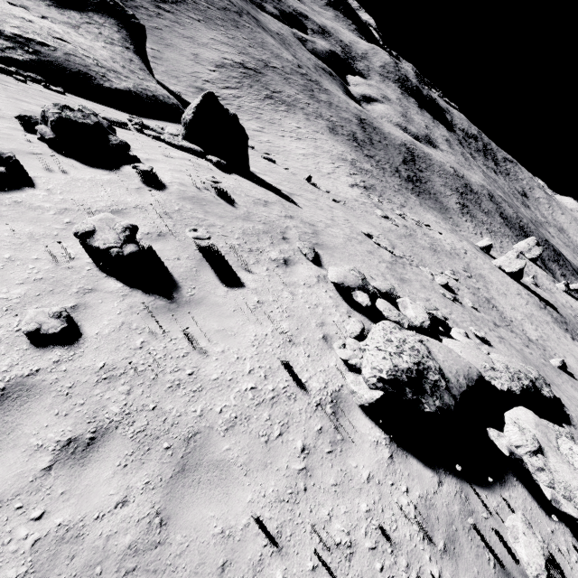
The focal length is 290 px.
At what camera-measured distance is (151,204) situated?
6402mm

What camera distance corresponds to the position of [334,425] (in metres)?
4.32

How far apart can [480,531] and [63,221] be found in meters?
8.62

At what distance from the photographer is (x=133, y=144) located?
34.6ft

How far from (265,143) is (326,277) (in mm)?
27727

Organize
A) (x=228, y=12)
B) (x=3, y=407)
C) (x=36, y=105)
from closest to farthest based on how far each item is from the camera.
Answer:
(x=3, y=407), (x=36, y=105), (x=228, y=12)

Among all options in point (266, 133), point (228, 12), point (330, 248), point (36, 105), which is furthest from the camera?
point (228, 12)

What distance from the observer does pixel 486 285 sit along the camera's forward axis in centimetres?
2258

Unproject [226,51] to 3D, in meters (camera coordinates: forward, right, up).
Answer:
(50.22, -10.91, 41.20)

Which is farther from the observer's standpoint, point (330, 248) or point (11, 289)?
point (330, 248)

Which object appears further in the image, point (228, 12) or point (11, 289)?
point (228, 12)

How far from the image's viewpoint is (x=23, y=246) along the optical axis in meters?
4.91

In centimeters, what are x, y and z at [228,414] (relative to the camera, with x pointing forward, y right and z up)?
(395, -83, -172)

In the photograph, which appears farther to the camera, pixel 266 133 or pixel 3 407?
pixel 266 133

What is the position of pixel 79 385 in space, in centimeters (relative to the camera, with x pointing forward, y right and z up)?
(361, -261, -120)

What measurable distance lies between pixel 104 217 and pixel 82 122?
4290 millimetres

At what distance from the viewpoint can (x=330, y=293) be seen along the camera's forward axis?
23.5 ft

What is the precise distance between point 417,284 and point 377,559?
10.4 meters

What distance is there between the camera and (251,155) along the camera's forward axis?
75.8 feet

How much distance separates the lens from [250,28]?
66250 mm

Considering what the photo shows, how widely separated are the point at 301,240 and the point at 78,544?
25.8ft

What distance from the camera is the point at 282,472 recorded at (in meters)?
3.71

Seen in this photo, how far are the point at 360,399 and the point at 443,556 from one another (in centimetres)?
200
